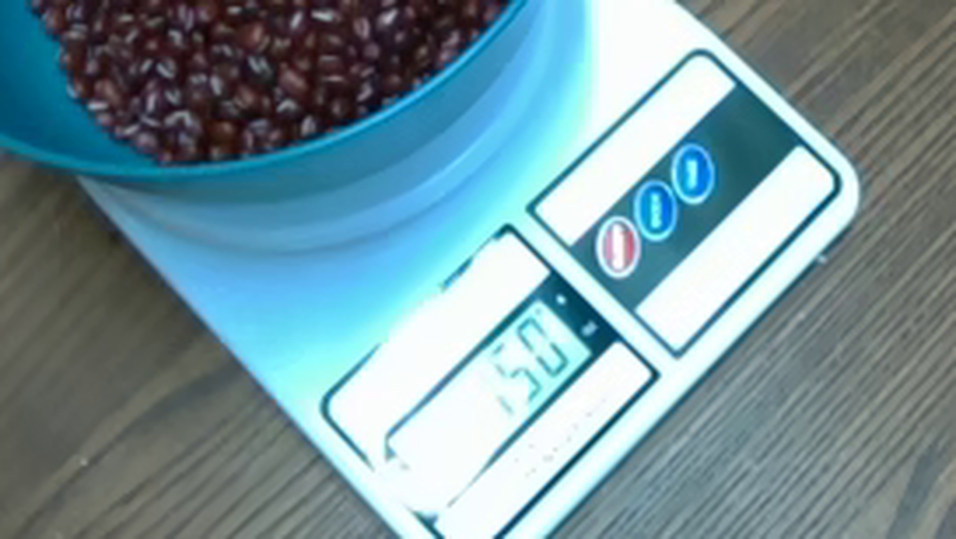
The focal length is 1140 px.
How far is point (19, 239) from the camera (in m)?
0.323
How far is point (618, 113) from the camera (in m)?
0.309
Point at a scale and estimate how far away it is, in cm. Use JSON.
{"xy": [481, 306], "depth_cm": 29.3}
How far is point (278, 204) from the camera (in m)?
0.257
